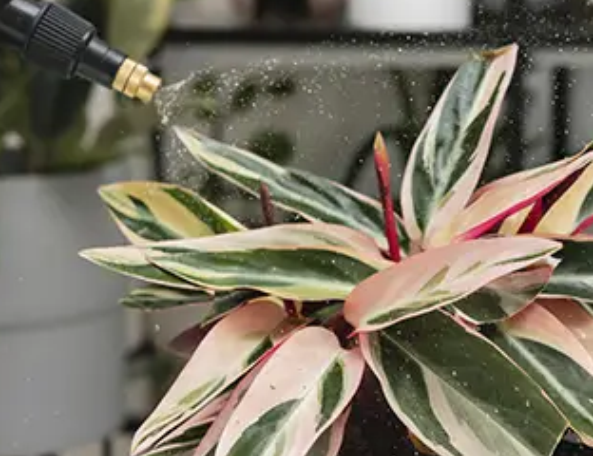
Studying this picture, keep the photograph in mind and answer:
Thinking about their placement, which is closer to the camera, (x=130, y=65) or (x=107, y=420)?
(x=130, y=65)

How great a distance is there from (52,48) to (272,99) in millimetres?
193

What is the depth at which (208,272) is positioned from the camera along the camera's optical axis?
0.36m

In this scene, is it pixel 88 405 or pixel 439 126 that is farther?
pixel 88 405

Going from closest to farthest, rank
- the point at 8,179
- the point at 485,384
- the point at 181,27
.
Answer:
1. the point at 485,384
2. the point at 8,179
3. the point at 181,27

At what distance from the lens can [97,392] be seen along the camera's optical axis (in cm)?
112

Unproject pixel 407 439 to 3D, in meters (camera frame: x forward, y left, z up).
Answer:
(0.38, -0.03, -0.06)

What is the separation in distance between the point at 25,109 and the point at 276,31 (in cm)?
37

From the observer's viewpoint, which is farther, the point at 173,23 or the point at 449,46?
the point at 173,23

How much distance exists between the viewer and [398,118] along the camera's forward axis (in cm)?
51

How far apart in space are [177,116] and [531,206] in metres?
0.16

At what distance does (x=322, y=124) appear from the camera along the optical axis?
0.53 m

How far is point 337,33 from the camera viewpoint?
4.53 feet

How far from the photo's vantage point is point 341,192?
0.40 m

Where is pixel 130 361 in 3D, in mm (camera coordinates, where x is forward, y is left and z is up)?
(1205, 140, -113)

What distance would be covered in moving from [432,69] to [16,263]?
22.9 inches

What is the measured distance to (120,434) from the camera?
1181 mm

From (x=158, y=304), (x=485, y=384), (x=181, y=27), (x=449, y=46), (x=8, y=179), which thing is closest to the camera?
(x=485, y=384)

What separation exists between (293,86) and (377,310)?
0.23 meters

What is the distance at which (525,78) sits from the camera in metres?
0.54

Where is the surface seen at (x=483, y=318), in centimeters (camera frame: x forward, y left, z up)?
(35, -4, -2)

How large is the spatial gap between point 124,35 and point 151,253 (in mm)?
854

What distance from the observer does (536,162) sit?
517mm
